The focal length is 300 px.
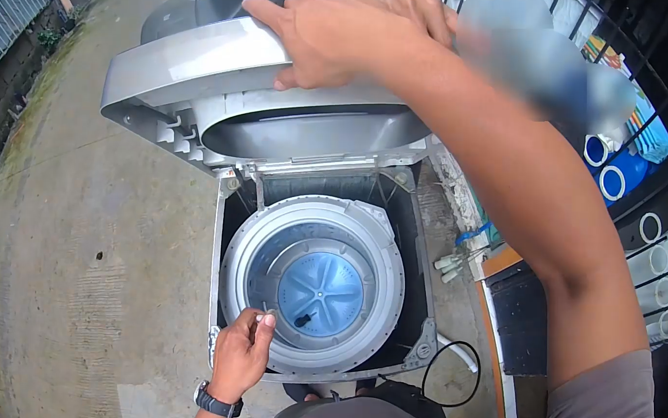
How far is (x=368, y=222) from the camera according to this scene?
0.781m

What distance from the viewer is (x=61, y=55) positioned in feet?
7.101

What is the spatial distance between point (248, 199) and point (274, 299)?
0.458 metres

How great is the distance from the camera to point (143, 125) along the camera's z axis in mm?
353

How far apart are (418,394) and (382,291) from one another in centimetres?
28.3

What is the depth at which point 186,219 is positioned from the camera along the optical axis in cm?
154.2

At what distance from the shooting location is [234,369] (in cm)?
33.1

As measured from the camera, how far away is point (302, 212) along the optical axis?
814mm

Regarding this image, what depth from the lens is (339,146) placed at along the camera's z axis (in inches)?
26.06

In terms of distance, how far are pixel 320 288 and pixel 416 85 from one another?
104.4 cm

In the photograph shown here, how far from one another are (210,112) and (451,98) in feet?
1.051

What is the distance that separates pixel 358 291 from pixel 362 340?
17.65 inches

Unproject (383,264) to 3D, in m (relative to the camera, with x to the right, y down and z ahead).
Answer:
(0.126, 0.138, 0.747)

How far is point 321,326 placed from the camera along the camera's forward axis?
1081 millimetres

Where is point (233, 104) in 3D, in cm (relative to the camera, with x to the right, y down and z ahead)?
(-12.7, -13.8, 35.8)

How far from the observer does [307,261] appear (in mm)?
1215

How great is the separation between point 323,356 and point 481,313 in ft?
3.548

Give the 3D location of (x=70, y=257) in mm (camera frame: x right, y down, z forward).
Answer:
(-1663, 289, 1344)
